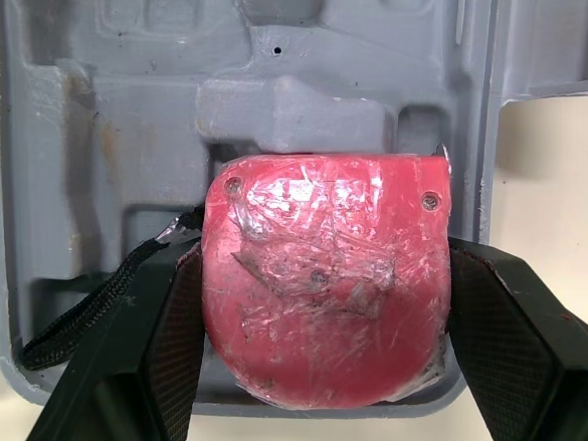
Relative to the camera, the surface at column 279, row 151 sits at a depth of 9.5 cm.
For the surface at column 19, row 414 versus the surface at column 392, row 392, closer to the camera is the surface at column 392, row 392.
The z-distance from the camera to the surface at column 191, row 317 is 8.2 cm.
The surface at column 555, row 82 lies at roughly 8.7 cm from the camera.
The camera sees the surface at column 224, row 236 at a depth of 8.7 cm.
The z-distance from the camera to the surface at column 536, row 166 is 11.3 cm.
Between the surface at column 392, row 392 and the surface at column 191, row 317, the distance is 4.5 cm.
